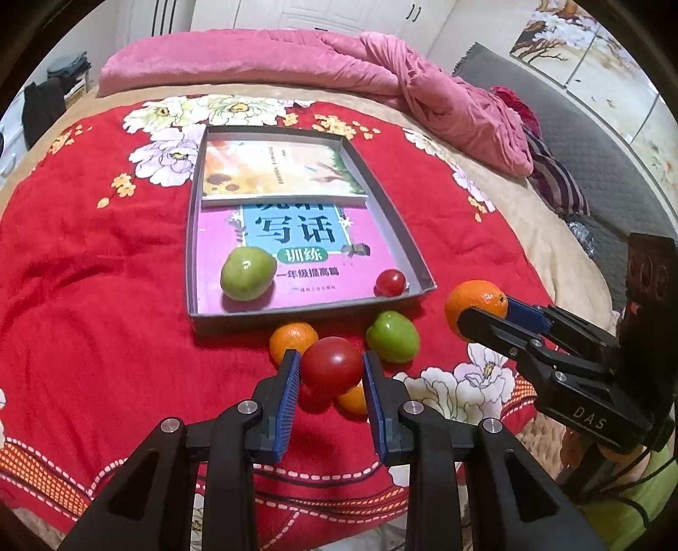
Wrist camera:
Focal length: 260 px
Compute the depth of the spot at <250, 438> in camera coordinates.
Measured from the camera, the spot at <250, 438> is 6.9 centimeters away.
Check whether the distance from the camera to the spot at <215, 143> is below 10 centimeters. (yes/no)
No.
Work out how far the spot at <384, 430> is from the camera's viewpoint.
From the lens, the spot at <384, 430> is about 7.2 centimeters away.
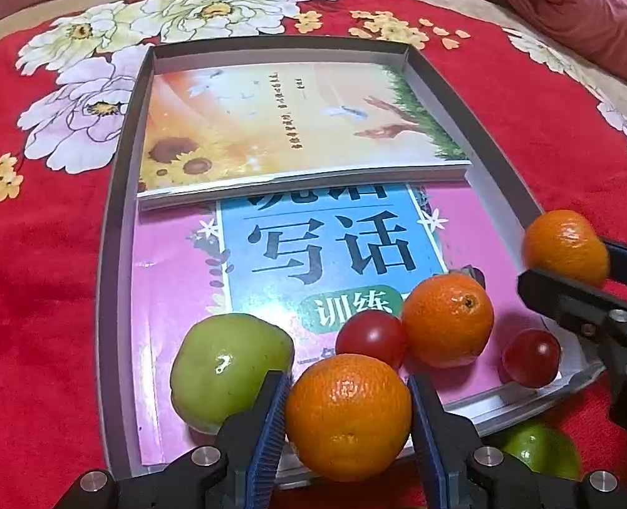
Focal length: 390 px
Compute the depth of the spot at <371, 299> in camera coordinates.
Measured from the camera, the spot at <371, 299> is 18.5 centimeters away.
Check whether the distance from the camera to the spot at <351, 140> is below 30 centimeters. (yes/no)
Yes.
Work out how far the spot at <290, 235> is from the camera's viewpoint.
From the lens, the spot at <290, 235> is about 20.1 centimeters away.
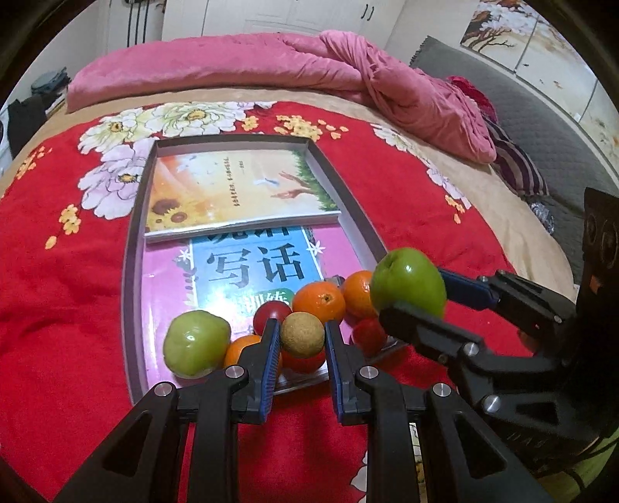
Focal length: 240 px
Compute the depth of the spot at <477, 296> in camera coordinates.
Measured from the camera, the spot at <477, 296> is 12.0 centimeters away.
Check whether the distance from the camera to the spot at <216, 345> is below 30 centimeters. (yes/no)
Yes.
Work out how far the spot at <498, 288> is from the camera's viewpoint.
From the lens, the spot at <498, 288> is about 11.6 centimeters away.
